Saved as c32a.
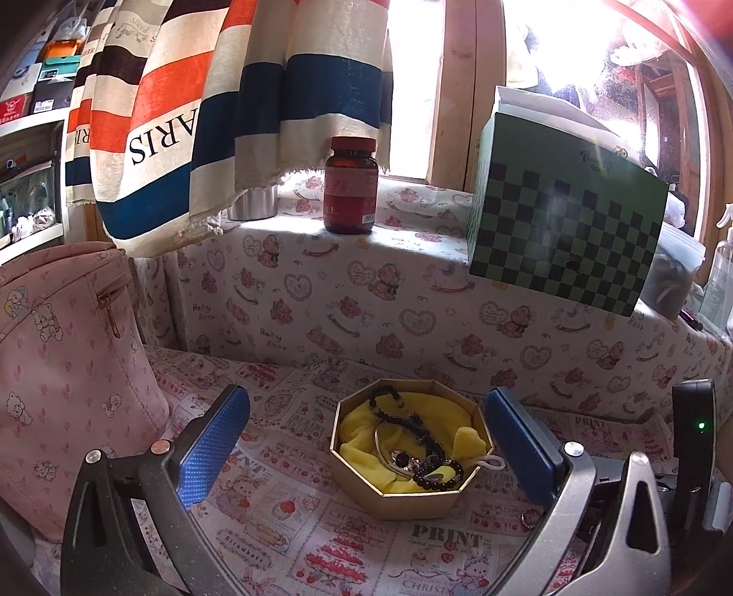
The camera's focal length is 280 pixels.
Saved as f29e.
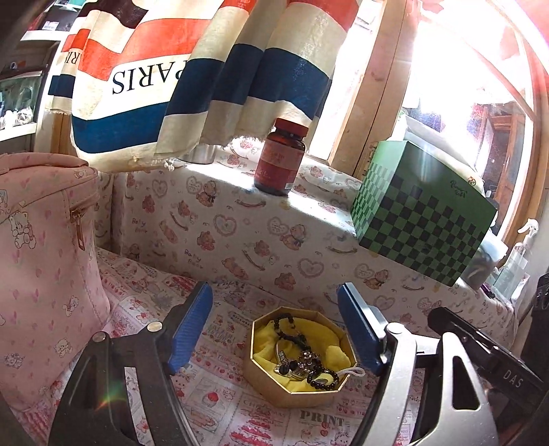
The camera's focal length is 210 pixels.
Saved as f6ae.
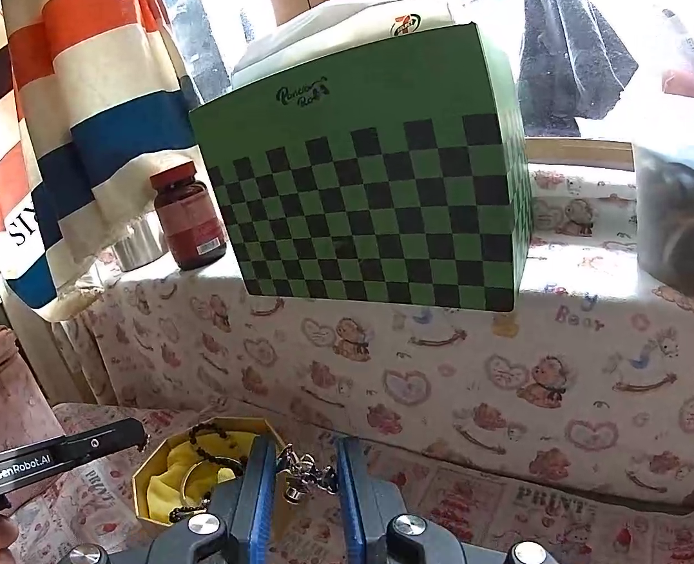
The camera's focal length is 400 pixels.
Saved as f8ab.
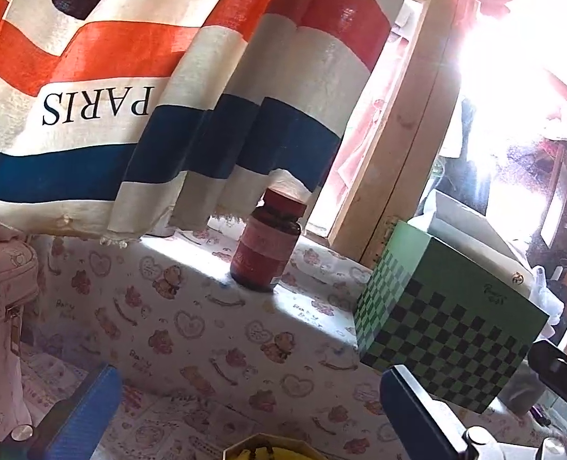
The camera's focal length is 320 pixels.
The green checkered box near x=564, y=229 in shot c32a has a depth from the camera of 6.8 inches.
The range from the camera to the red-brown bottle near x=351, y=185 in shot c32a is 10.2 inches.
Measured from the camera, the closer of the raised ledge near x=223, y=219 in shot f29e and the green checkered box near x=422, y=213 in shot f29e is the green checkered box.
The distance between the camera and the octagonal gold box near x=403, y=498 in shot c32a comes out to 5.6 inches.
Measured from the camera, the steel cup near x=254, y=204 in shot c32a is 12.8 inches away.
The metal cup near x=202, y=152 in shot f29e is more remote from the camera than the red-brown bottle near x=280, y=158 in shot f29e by 2.1 inches.
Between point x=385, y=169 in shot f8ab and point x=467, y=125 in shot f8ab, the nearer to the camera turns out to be point x=385, y=169 in shot f8ab.
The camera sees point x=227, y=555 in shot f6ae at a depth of 2.6 inches.
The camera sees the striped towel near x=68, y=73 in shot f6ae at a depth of 10.1 inches.
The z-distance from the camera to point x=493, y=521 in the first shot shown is 6.0 inches.
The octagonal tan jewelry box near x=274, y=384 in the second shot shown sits 5.9 inches from the camera.
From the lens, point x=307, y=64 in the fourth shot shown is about 9.6 inches away.
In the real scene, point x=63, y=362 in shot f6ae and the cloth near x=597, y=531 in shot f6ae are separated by 60.1 inches, point to point.
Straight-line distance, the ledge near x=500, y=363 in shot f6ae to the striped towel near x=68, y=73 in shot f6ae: 16.4 inches.
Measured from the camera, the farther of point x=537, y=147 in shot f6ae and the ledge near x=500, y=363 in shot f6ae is point x=537, y=147 in shot f6ae.
